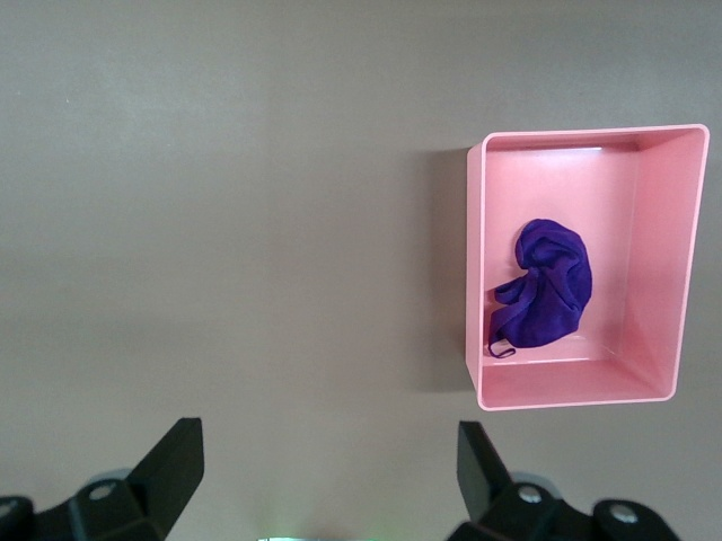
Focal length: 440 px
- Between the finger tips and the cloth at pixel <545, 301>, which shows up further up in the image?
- In the image, the cloth at pixel <545, 301> appears further up.
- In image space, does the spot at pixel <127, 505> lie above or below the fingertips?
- In the photo, the spot at pixel <127, 505> is below the fingertips.
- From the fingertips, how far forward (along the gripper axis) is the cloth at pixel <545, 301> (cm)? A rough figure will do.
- The cloth at pixel <545, 301>: 38 cm.
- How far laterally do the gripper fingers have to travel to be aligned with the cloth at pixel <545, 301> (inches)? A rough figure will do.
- Roughly 9 in to the right for the cloth at pixel <545, 301>.
